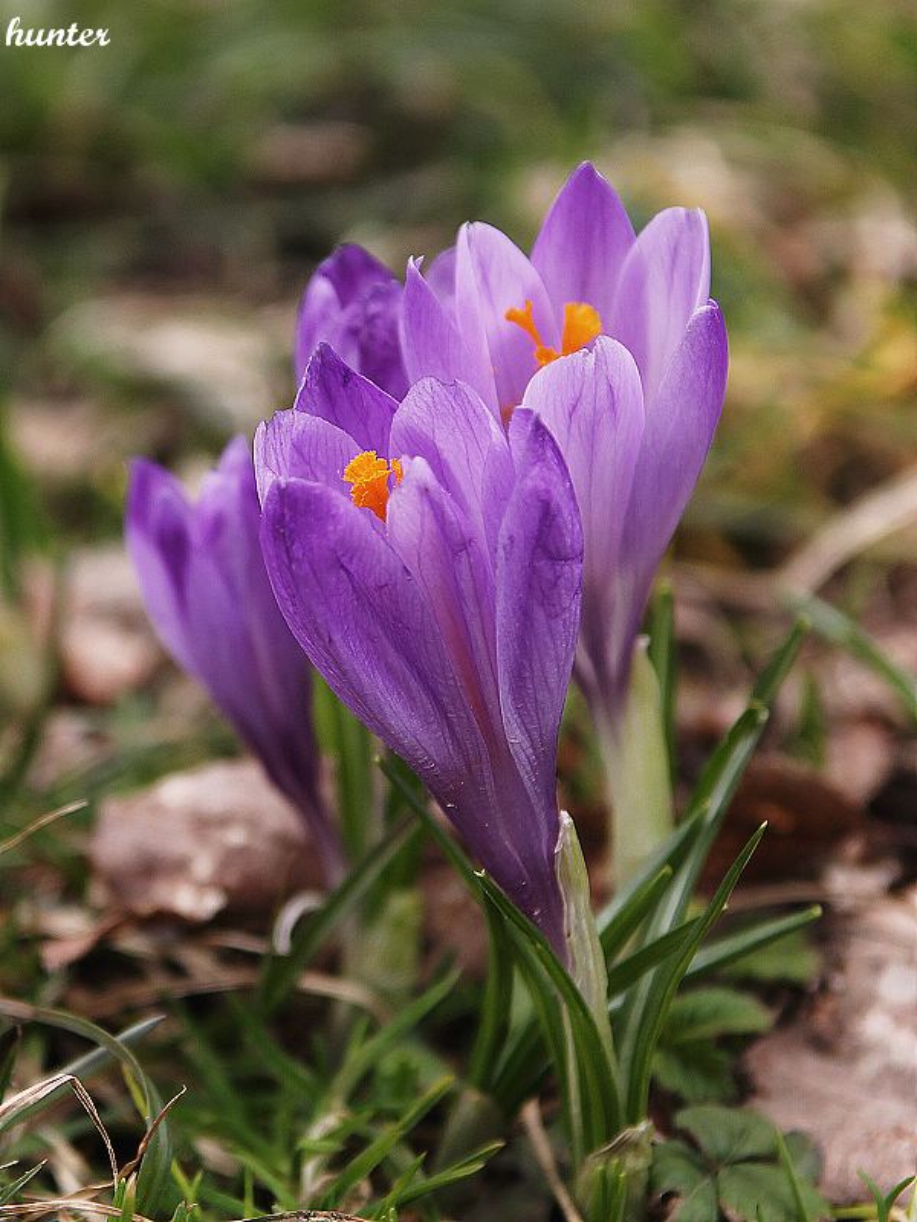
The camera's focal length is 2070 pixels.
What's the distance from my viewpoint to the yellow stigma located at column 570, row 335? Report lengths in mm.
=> 203 millimeters
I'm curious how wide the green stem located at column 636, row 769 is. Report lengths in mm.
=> 6 millimeters
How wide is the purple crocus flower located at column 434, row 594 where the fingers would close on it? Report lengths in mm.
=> 27 millimeters
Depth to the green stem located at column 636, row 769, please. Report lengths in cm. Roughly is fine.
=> 22 centimeters
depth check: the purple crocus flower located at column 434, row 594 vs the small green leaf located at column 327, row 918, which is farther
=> the small green leaf
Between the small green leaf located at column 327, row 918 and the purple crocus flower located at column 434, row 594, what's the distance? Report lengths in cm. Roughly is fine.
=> 6 centimeters
